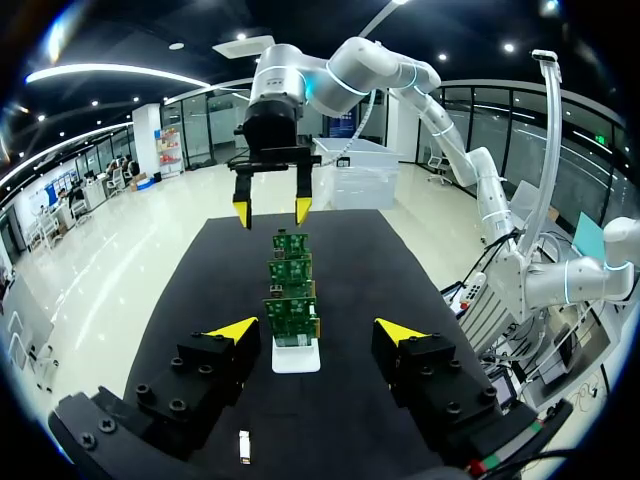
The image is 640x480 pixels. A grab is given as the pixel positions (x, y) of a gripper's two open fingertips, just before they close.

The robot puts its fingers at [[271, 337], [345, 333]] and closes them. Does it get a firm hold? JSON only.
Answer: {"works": false, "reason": "misses"}

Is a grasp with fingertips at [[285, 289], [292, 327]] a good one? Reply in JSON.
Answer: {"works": true}

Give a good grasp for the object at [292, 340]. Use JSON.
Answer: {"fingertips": [[258, 314], [321, 305]]}

